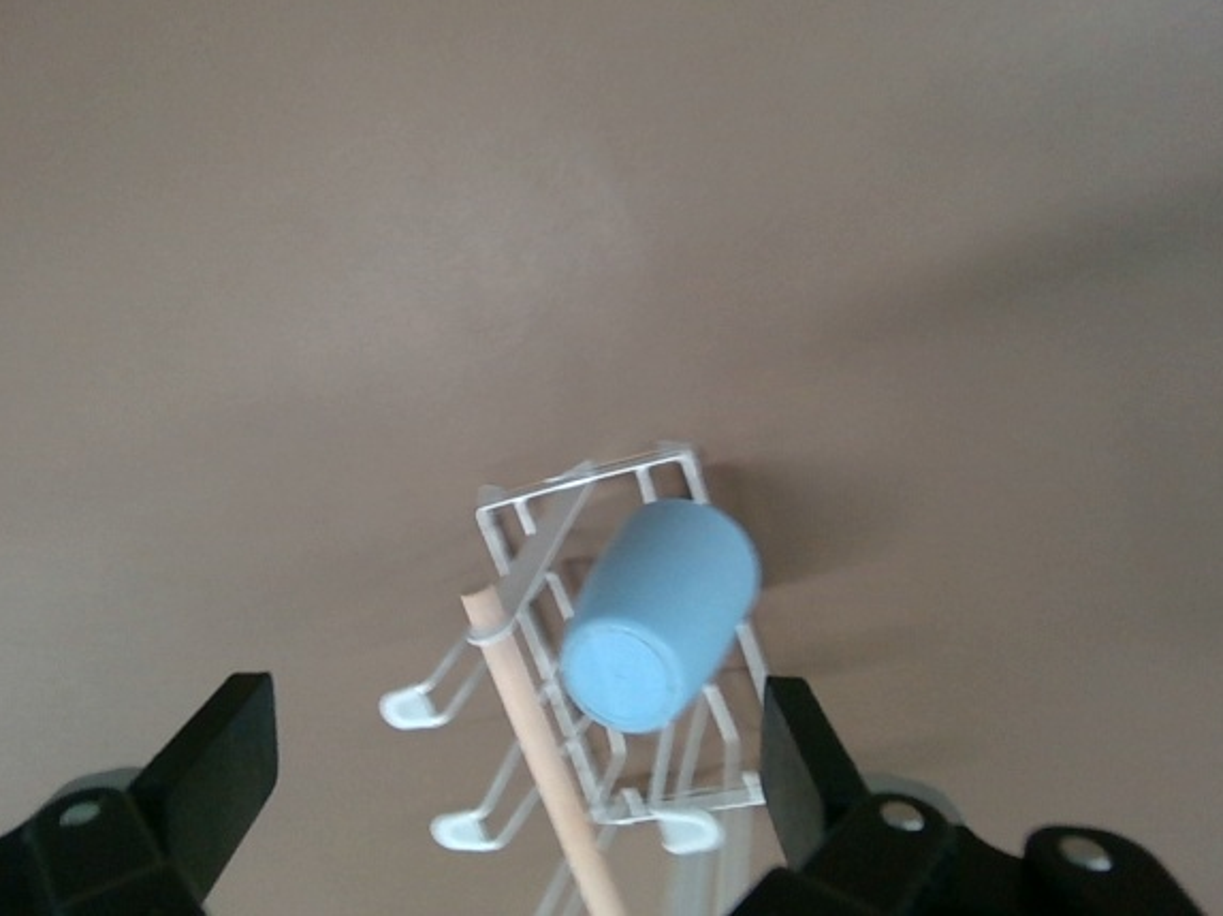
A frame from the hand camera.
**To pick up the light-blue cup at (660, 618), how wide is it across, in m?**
~0.069 m

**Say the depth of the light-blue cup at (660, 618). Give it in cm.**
~33.5 cm

